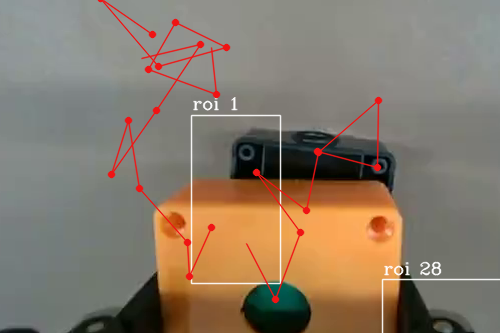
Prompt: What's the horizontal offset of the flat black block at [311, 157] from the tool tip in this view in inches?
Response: right by 0.4

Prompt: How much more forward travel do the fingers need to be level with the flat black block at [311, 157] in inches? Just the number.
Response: 0.6

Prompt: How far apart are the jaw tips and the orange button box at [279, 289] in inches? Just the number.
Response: 1.4

